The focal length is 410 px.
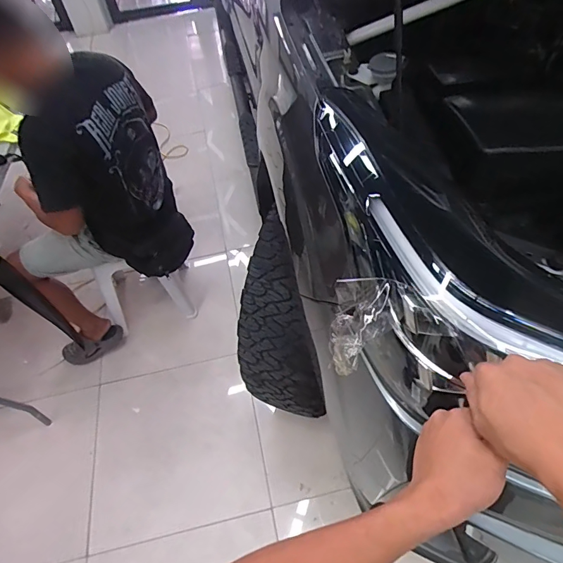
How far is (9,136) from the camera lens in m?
1.47

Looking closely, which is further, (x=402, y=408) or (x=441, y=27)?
(x=441, y=27)

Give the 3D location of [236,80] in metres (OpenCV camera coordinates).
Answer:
(-0.254, -1.129, 2.297)

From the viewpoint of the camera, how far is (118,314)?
175.1cm

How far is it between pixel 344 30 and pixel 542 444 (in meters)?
0.85

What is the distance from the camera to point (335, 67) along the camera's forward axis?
777 mm

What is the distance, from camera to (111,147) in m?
1.15

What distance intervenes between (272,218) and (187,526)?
1075 mm

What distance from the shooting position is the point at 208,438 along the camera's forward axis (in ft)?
5.03

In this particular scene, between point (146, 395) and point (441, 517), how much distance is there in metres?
1.49

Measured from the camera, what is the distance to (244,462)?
58.03 inches

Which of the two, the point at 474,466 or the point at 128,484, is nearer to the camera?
the point at 474,466

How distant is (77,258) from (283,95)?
2.975 ft

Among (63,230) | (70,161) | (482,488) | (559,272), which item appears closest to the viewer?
(482,488)

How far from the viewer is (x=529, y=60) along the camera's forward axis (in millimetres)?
920

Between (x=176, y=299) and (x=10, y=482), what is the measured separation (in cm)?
91.2

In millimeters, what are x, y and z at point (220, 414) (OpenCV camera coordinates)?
(-235, 513, 1576)

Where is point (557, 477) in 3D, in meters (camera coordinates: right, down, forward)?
(0.198, 0.141, 0.293)

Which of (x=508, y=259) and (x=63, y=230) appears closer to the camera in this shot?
(x=508, y=259)

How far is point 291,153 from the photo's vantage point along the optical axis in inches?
29.86

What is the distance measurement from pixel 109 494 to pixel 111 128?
1268 millimetres

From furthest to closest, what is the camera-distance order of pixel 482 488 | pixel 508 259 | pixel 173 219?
pixel 173 219, pixel 508 259, pixel 482 488

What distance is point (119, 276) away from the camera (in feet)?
6.39
